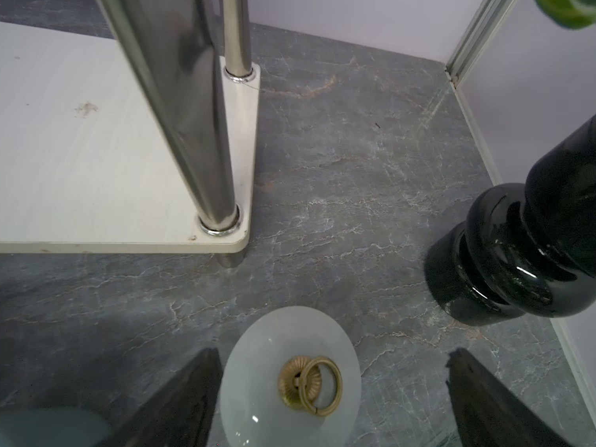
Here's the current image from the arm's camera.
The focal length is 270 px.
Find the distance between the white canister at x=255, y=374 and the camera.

148 mm

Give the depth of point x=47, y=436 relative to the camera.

191 mm

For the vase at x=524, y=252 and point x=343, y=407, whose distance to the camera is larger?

the vase at x=524, y=252

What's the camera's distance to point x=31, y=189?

194 mm

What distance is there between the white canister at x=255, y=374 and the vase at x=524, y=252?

196 mm

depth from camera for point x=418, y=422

209 mm

